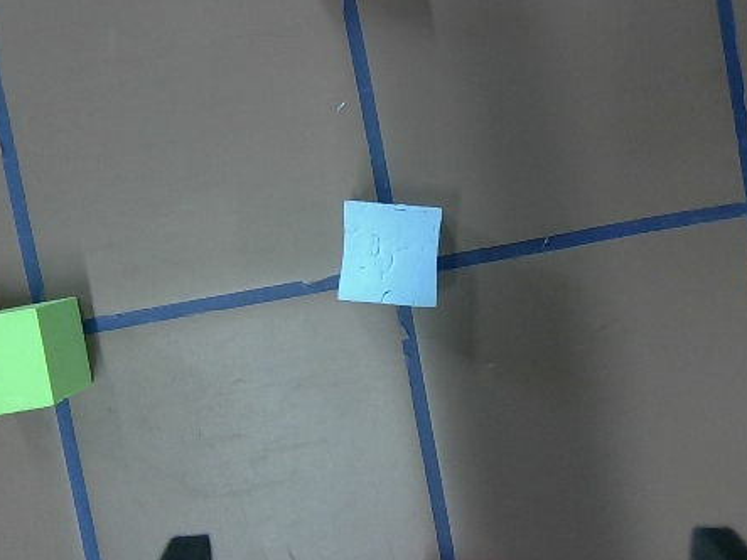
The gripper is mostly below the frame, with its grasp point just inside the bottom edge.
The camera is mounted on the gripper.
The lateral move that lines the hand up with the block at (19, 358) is 23.5 centimeters left.
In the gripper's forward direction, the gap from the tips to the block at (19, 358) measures 30.7 centimeters.
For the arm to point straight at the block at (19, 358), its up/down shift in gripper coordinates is 3.2 centimeters down.
